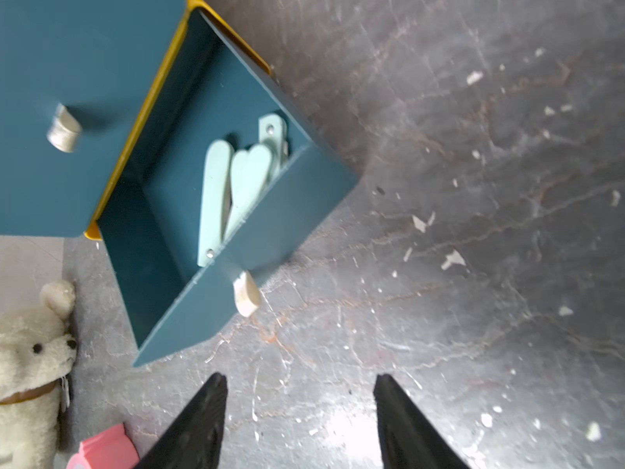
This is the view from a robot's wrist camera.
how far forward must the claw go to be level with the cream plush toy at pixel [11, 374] 15.4 centimeters
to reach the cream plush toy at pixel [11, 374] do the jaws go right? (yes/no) no
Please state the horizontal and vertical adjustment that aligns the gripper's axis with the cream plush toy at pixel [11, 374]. 36.5 centimeters left / 20.2 centimeters down
